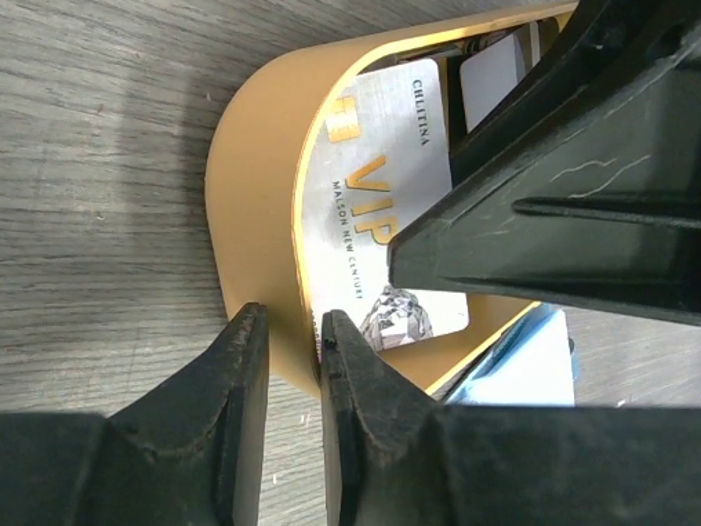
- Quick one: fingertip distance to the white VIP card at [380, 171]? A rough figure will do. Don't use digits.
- five centimetres
